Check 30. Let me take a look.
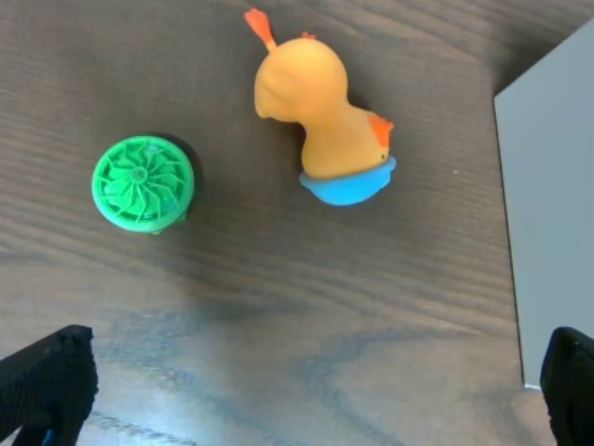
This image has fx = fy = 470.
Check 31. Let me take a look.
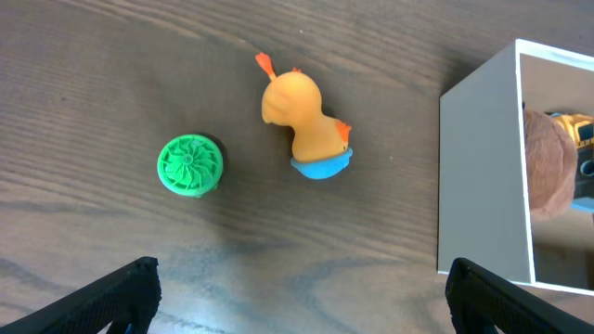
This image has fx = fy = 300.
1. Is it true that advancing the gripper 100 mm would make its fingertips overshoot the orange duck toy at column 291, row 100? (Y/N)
N
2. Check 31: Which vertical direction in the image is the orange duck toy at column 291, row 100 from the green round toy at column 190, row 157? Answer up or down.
up
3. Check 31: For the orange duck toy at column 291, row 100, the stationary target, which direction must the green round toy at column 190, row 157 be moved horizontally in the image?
right
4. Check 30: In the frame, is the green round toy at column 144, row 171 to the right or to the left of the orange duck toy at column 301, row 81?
left
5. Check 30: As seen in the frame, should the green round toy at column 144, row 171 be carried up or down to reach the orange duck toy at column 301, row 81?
up
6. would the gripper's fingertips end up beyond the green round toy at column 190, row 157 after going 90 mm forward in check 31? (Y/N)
N
